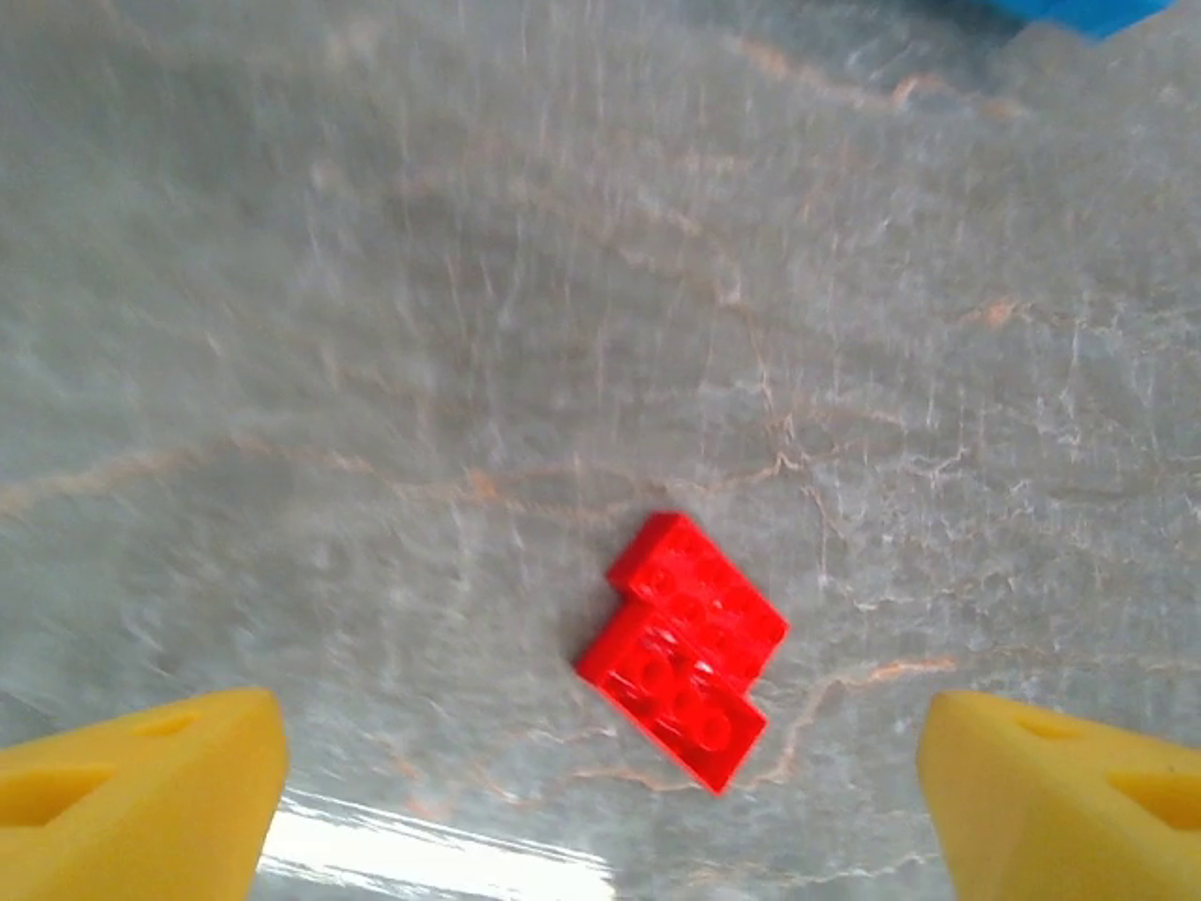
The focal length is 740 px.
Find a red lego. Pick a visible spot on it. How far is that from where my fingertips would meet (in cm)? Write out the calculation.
Where the fingertips would meet: at (600, 725), depth ≈ 9.4 cm
Red lego: at (672, 567), depth ≈ 25.0 cm
Ahead = object depth - fingertip depth = 25.0 - 9.4 = 15.6 cm
Right of the fingertips ≈ 2.6 cm
Down from the fingertips ≈ 0.4 cm
Distance = sqrt(ahead^2 + right^2 + down^2) = sqrt(15.6^2 + 2.6^2 + 0.4^2) = 15.8 cm
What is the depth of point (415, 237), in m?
0.233
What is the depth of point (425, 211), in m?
0.235
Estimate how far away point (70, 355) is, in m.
0.193
